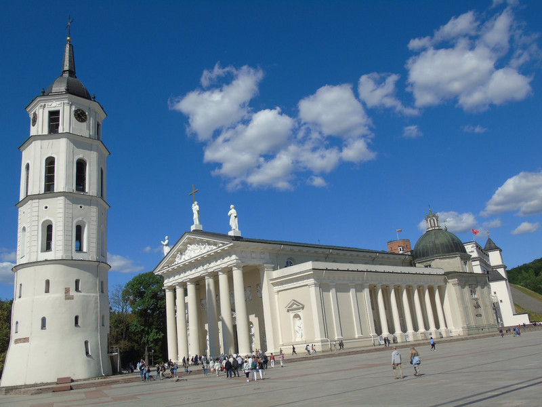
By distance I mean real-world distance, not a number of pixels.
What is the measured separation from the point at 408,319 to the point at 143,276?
34.7 m

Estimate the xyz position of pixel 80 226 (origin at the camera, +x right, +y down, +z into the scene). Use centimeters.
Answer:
(-1395, 171, 3422)

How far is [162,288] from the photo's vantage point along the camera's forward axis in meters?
61.5

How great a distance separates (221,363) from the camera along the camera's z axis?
102 ft

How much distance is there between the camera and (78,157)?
3500cm

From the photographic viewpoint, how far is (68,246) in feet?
108

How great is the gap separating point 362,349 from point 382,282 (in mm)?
10453

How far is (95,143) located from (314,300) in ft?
71.7

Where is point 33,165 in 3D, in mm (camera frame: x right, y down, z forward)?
(-17349, -2797, 34188)

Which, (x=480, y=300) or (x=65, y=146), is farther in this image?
(x=480, y=300)

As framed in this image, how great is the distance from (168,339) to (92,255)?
62.1 feet

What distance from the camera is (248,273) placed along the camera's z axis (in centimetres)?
4694

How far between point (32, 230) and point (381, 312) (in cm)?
3213

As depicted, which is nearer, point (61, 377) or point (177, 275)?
point (61, 377)

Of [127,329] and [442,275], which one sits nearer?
[442,275]

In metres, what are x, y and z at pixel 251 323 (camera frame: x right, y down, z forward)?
(-1.97, 11.80, 46.19)

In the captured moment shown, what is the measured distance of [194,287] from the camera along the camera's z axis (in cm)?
4772

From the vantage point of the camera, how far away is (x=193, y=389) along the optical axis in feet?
68.6

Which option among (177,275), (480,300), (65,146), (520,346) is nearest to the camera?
(520,346)

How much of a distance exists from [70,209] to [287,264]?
20.9 meters

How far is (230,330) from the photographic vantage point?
40.9m

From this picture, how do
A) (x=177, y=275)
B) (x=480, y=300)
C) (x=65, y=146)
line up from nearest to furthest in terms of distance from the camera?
(x=65, y=146), (x=177, y=275), (x=480, y=300)

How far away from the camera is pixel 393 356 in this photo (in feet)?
53.6
